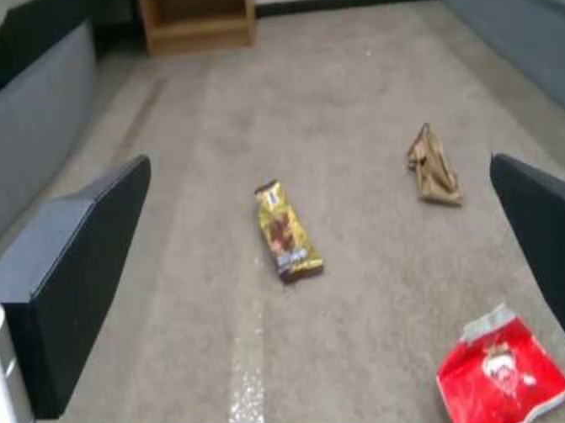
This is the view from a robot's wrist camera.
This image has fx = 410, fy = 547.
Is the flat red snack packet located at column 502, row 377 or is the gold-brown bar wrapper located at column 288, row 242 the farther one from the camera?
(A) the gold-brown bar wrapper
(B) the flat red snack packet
A
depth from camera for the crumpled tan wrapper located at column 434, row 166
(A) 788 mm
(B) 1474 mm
A
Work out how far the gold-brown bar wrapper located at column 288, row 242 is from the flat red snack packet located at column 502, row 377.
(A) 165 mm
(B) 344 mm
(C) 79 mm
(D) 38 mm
B
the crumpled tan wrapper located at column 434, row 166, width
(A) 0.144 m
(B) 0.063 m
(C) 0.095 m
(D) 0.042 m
B
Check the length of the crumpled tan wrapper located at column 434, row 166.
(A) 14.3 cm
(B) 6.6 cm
A
